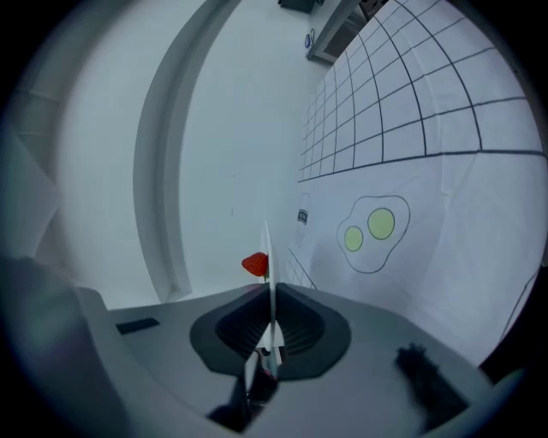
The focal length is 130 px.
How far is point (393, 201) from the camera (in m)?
0.140
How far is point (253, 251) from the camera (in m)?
0.702
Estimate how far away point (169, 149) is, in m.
0.491
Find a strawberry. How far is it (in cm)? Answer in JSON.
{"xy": [256, 263], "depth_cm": 15.4}
